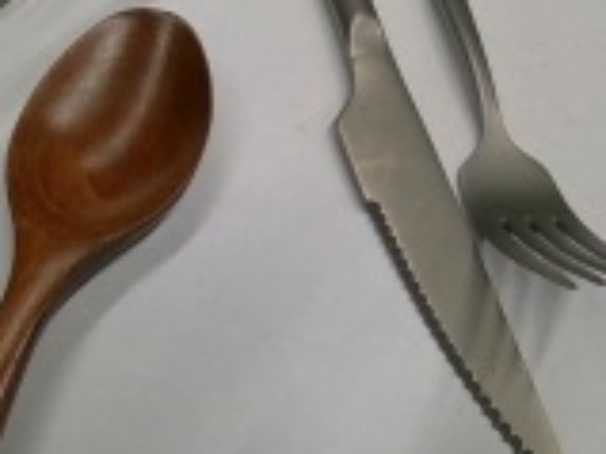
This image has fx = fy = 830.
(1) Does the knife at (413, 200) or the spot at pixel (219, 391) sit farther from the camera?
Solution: knife at (413, 200)
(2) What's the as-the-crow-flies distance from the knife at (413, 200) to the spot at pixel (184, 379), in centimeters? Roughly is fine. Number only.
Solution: 7
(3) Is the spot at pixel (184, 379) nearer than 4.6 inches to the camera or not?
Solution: No.
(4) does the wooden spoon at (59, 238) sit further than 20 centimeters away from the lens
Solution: No.
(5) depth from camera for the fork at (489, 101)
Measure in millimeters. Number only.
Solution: 212
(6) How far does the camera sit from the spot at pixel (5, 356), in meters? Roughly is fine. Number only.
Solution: 0.15
